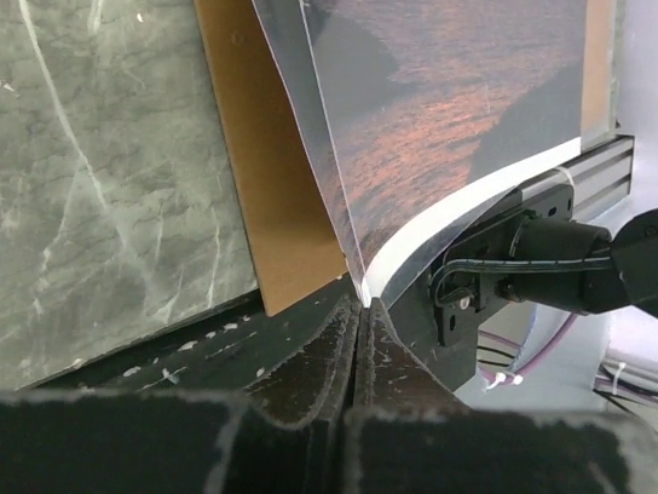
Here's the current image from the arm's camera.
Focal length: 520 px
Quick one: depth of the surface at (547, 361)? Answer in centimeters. 48.1
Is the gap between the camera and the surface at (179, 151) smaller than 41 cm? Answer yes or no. Yes.
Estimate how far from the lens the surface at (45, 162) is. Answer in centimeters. 16.4
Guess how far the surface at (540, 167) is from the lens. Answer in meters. 0.388
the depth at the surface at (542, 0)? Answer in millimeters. 342
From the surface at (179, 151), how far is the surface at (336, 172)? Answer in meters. 0.076
